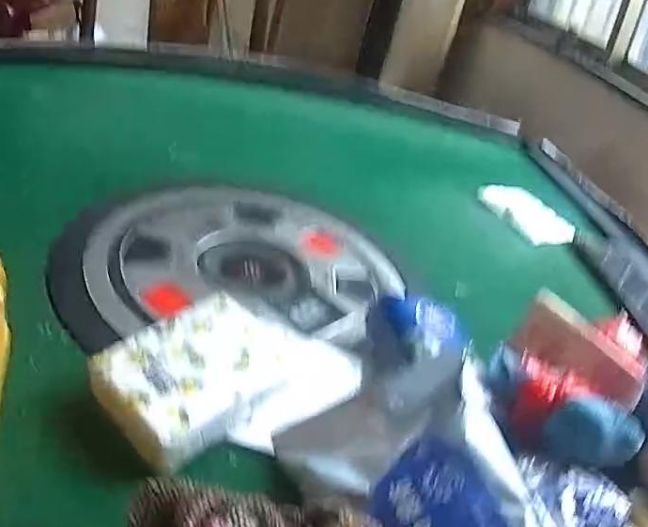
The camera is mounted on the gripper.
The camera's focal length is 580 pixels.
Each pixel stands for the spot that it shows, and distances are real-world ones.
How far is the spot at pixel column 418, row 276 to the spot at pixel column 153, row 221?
Around 16.8cm.
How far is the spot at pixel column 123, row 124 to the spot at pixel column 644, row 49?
Around 162.0cm.
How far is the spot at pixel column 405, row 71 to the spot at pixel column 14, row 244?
Around 196.0cm.
